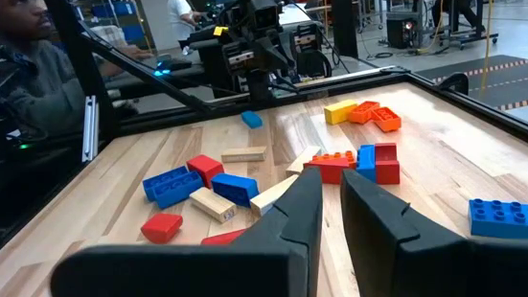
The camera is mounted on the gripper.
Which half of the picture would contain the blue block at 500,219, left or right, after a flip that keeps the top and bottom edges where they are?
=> Left
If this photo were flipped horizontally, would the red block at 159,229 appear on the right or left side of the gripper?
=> Right
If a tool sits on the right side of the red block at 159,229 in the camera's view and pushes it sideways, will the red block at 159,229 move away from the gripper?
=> Yes
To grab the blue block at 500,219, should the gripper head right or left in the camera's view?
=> Right
